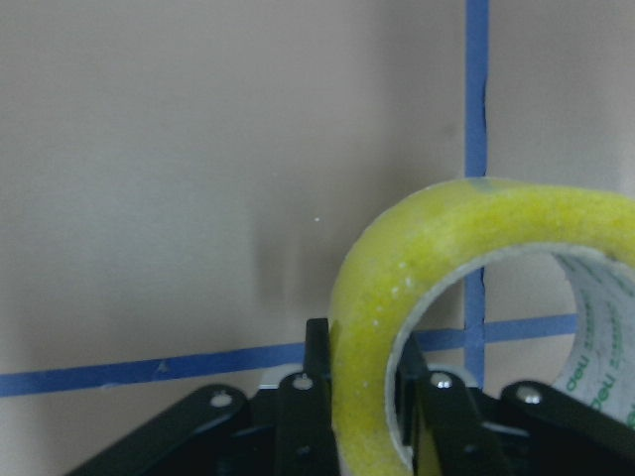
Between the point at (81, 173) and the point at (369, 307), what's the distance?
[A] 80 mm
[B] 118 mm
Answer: [B]
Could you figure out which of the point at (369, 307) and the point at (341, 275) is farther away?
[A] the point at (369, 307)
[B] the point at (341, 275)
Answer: [B]
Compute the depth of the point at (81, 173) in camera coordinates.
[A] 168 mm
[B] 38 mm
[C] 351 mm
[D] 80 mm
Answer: [A]
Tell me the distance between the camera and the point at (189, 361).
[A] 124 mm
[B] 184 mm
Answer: [B]
